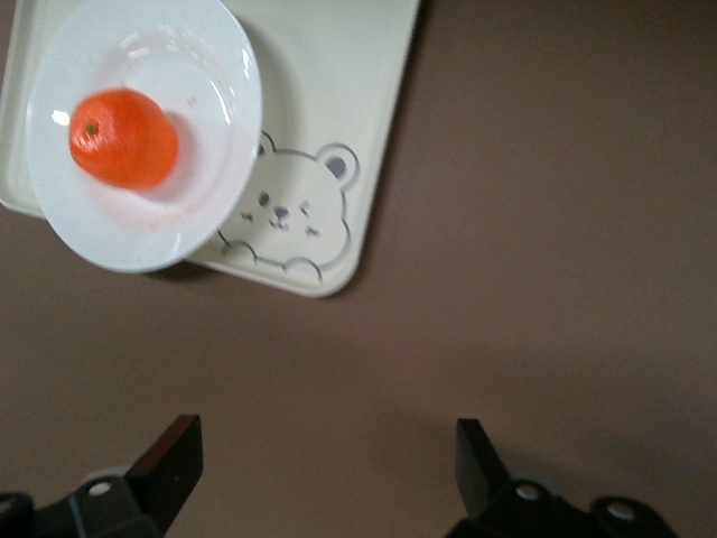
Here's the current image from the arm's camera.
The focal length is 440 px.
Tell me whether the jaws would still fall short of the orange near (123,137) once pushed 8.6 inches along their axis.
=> No.
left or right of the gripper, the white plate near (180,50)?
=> That's left.
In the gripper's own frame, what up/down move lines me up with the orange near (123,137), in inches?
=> The TCP, moving up or down in the end effector's frame to center on the orange near (123,137), needs to go 5.4 inches up.
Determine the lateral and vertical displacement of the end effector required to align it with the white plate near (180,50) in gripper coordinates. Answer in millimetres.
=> Move 133 millimetres to the left and 214 millimetres up.
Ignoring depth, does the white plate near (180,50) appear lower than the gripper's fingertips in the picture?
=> No.
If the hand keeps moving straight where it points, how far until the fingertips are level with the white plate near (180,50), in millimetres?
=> Something like 210 millimetres.
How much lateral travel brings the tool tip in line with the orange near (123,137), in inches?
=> Just about 6.2 inches to the left.
